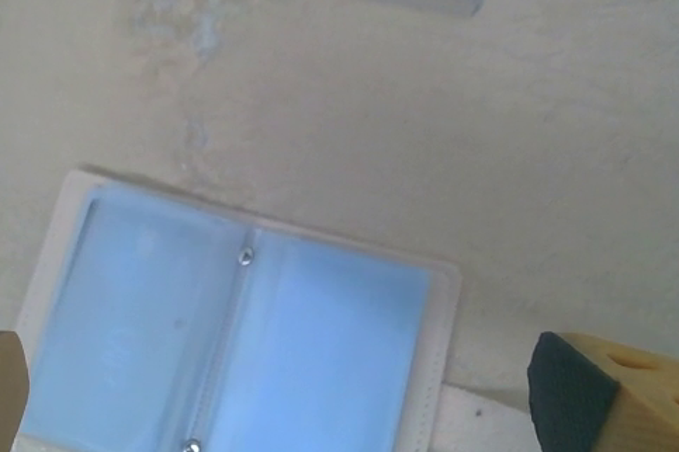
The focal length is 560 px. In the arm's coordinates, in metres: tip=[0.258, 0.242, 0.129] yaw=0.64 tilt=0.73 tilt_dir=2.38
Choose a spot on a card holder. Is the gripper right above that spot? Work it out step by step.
Card holder: pixel (220, 353)
Where the gripper would land: (328, 328)
Offset right in the image ≈ -0.040 m
Offset up in the image ≈ -0.009 m
Image right, in the arm's axes = (cos(yaw), sin(yaw)) = (cos(0.64), sin(0.64)) = (0.802, 0.597)
Image up, in the arm's axes = (-sin(yaw), cos(yaw)) = (-0.597, 0.802)
Move = offset right × image right + offset up × image up = -0.040 × (0.802, 0.597) + (-0.009) × (-0.597, 0.802) = (-0.027, -0.031) m
Goal = tip + move = (0.258, 0.242) + (-0.027, -0.031) = (0.231, 0.211) m
Length of the move = √((-0.027)² + (-0.031)²) = 0.041 m
Lined up (within 0.02 m)? 0.041 ≥ 0.02, so no
